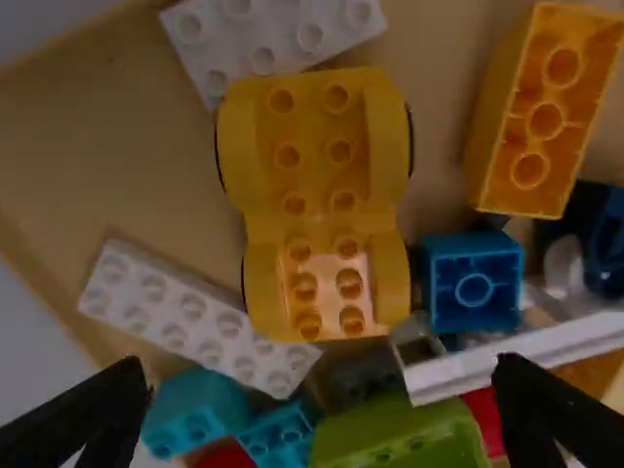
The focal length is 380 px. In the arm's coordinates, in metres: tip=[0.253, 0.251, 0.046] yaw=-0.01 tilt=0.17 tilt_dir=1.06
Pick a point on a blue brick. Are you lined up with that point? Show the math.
Blue brick: pixel (475, 285)
Where the gripper would land: (312, 300)
Gap right in the picture ≈ 0.060 m
Gap up in the picture ≈ 0.003 m
Picture right, in the arm's axes = (cos(yaw), sin(yaw)) = (cos(-0.01), sin(-0.01)) = (1.000, -0.010)
Picture up, in the arm's axes = (-sin(yaw), cos(yaw)) = (0.010, 1.000)
Move = gap right × picture right + gap up × picture up = 0.060 × (1.000, -0.010) + 0.003 × (0.010, 1.000) = (0.060, 0.002) m
Goal = tip + move = (0.253, 0.251) + (0.060, 0.002) = (0.313, 0.253) m
Distance to move = √(0.060² + 0.002²) = 0.060 m
Lined up (within 0.02 m)? 0.060 ≥ 0.02, so no
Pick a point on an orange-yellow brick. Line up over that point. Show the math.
Orange-yellow brick: pixel (546, 111)
Where the gripper would land: (312, 300)
Gap right in the picture ≈ 0.079 m
Gap up in the picture ≈ 0.064 m
Picture right, in the arm's axes = (cos(yaw), sin(yaw)) = (cos(-0.01), sin(-0.01)) = (1.000, -0.010)
Picture up, in the arm's axes = (-sin(yaw), cos(yaw)) = (0.010, 1.000)
Move = gap right × picture right + gap up × picture up = 0.079 × (1.000, -0.010) + 0.064 × (0.010, 1.000) = (0.080, 0.063) m
Goal = tip + move = (0.253, 0.251) + (0.080, 0.063) = (0.333, 0.314) m
Distance to move = √(0.080² + 0.063²) = 0.102 m
Lined up already (within 0.02 m)? 0.102 ≥ 0.02, so no
